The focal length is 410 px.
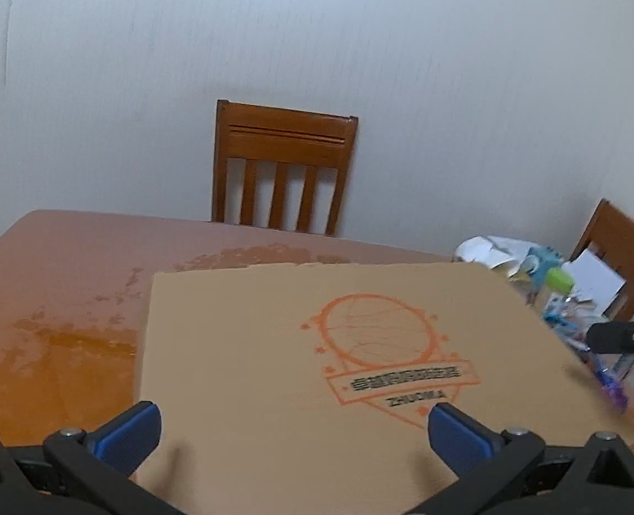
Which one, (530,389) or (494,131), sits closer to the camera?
(530,389)

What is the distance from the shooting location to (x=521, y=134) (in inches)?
45.97

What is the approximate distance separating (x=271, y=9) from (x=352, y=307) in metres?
1.010

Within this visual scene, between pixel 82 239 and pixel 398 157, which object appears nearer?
pixel 82 239

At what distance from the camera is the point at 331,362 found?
227 millimetres

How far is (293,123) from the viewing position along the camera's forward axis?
1.068m

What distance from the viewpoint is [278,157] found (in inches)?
43.15

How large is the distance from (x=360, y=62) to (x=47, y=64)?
92.4 centimetres

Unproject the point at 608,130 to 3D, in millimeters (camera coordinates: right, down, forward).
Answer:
(1022, -478, 1143)

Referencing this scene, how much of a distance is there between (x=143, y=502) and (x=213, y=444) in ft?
0.351

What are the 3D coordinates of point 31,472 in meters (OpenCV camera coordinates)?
(-0.069, 0.049, 0.072)

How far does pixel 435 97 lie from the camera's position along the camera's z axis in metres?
1.115

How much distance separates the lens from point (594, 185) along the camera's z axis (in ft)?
4.077

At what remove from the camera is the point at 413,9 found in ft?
3.255

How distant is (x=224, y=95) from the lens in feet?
3.537

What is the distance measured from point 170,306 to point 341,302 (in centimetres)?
11.4

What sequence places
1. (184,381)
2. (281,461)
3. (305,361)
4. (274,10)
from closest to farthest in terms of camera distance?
(281,461) → (184,381) → (305,361) → (274,10)

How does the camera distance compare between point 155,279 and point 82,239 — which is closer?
point 155,279

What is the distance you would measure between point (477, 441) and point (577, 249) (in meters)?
1.467

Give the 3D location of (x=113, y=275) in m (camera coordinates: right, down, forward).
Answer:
(-0.250, 0.017, 0.467)

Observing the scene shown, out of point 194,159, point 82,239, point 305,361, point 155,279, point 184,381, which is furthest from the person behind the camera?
point 194,159

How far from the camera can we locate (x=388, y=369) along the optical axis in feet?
0.747

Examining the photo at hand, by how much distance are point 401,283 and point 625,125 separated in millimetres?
1417
